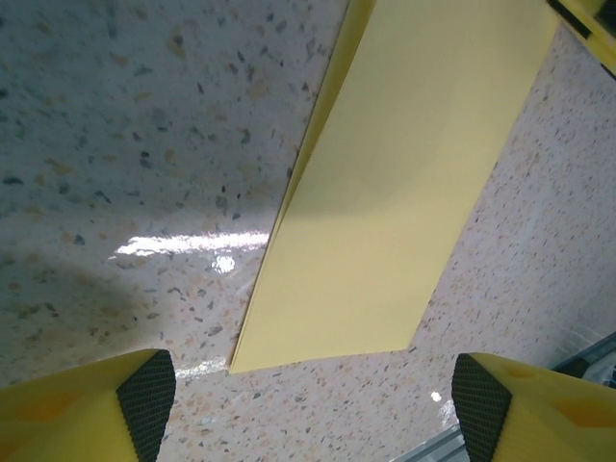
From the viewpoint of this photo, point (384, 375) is 0.185 m away.
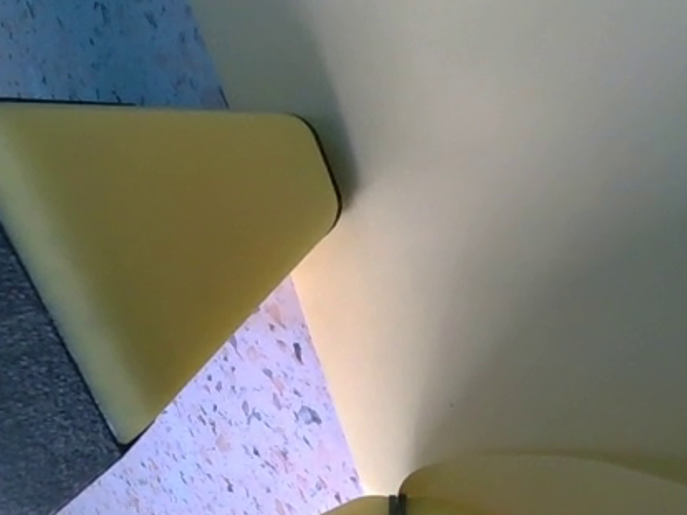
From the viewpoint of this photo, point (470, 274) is 0.075 m away.
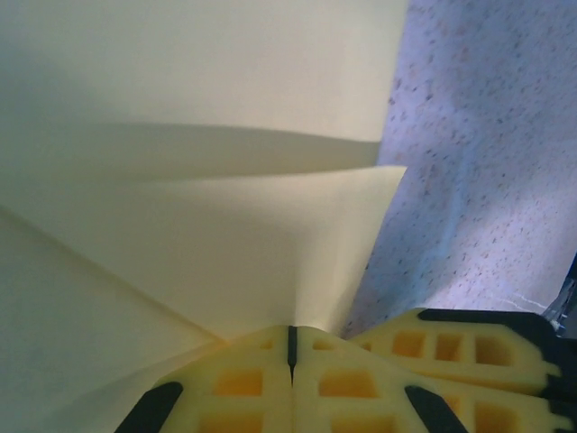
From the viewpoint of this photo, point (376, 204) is 0.112 m away.
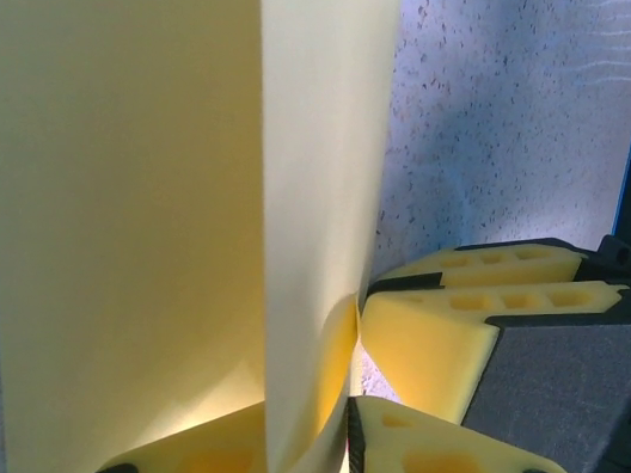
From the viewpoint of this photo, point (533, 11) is 0.203 m away.
